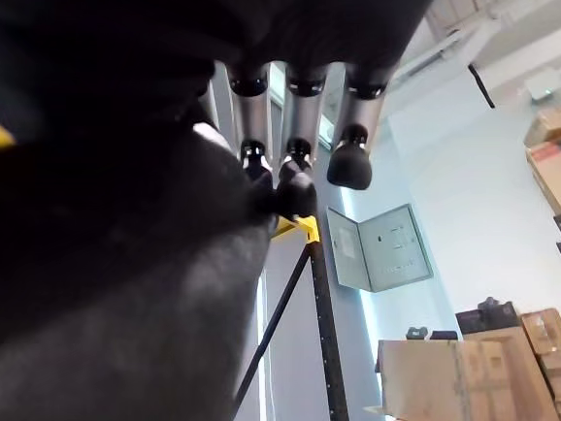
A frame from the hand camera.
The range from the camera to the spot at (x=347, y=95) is 11.1 cm.
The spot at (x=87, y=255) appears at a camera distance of 7.1 cm.
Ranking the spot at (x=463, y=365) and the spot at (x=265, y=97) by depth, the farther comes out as the spot at (x=463, y=365).
